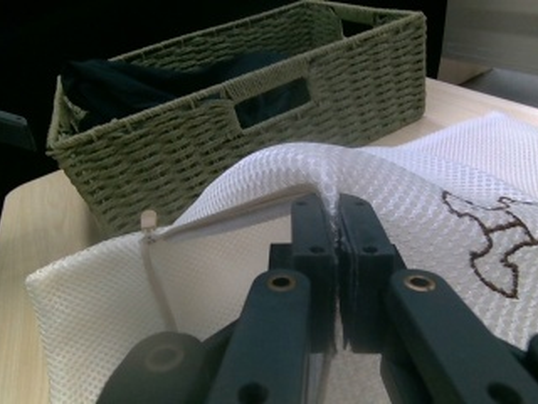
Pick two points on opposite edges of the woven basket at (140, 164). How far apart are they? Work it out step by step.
Real size ≈ 37.7 cm
Edge pixels: (64, 171), (424, 26)
Size in pixels = √((424 - 64)² + (171 - 26)²) = 388 px
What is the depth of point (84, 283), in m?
0.145
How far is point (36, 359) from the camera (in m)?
0.273
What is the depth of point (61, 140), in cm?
28.5
